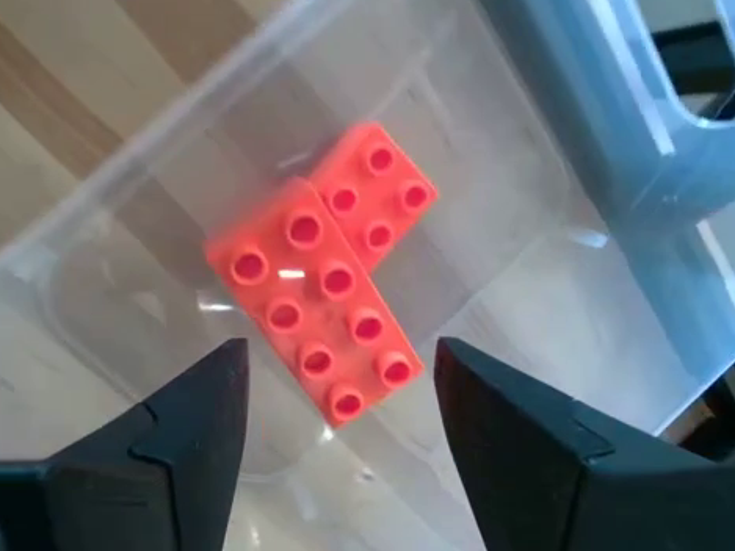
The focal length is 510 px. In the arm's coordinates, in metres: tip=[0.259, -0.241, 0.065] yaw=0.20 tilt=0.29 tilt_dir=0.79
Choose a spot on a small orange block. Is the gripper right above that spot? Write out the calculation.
Small orange block: at (287, 265)
Going straight down, the gripper lands at: (315, 323)
Offset right in the picture ≈ -0.008 m
Offset up in the picture ≈ 0.016 m
Picture right, in the arm's axes = (cos(yaw), sin(yaw)) = (cos(0.20), sin(0.20)) = (0.980, 0.199)
Picture up, in the arm's axes = (-sin(yaw), cos(yaw)) = (-0.199, 0.980)
Move = offset right × picture right + offset up × picture up = -0.008 × (0.980, 0.199) + 0.016 × (-0.199, 0.980) = (-0.011, 0.014) m
New position = tip + move = (0.259, -0.241) + (-0.011, 0.014) = (0.248, -0.227) m
Length of the move = √((-0.011)² + 0.014²) = 0.018 m
Lined up (within 0.02 m)? 0.018 < 0.02, so yes
